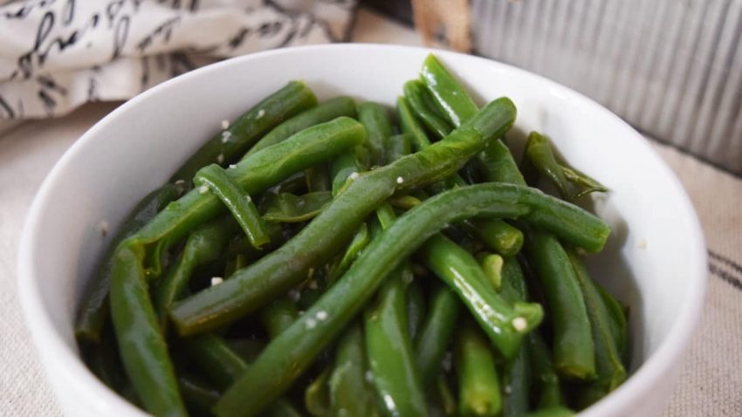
Could you tell me how far apart the spot at pixel (672, 51) and the green bean near (338, 221) really are? Give it in centimeters. Return JSON.

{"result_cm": 17.7}

From the camera's point of view, is the curved green bean near (249, 128) more than 50 cm away? Return JSON.

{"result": false}

Quick one: the green bean near (338, 221) or the spot at pixel (672, 51), which is farther out from the camera? Return JSON.

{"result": "spot at pixel (672, 51)"}

How far do you reckon the spot at pixel (352, 193) is from the curved green bean near (249, 128)? Give it in centimeters. Return JSON.

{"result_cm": 4.8}

Let me know the depth of the spot at pixel (275, 319). Give it in centimeters. Return JSON.

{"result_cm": 23.5}

